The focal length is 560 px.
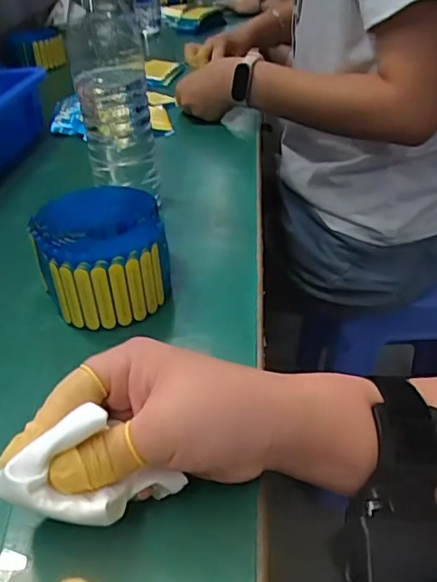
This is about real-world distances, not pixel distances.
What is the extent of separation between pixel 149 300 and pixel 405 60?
15.63 inches

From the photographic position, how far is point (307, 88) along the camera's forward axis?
25.82 inches

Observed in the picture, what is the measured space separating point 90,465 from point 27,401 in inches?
4.68

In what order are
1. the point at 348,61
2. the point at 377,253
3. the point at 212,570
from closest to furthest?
1. the point at 212,570
2. the point at 348,61
3. the point at 377,253

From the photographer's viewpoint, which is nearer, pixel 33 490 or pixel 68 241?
pixel 33 490

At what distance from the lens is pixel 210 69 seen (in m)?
0.660

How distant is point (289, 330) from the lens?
4.124 feet

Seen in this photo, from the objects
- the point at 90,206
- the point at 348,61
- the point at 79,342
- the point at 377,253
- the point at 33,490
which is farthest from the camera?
the point at 377,253

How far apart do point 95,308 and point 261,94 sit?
0.400 metres

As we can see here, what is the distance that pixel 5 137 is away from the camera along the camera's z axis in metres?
0.634

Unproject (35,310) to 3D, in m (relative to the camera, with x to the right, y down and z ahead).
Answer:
(-0.139, 0.015, 0.416)

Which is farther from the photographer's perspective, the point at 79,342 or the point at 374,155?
the point at 374,155

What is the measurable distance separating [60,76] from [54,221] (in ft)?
2.220

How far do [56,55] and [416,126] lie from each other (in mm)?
641

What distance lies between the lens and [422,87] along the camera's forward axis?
636 mm

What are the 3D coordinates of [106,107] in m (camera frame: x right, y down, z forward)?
(-0.094, -0.153, 0.460)

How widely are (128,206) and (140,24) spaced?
91.1cm

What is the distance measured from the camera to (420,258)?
0.755 meters

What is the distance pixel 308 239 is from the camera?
0.775m

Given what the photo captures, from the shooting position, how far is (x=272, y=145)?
1.155 m

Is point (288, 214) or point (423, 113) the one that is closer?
point (423, 113)

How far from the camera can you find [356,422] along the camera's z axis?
269 millimetres

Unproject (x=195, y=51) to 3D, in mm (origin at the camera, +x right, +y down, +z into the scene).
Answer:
(-34, -352, 819)
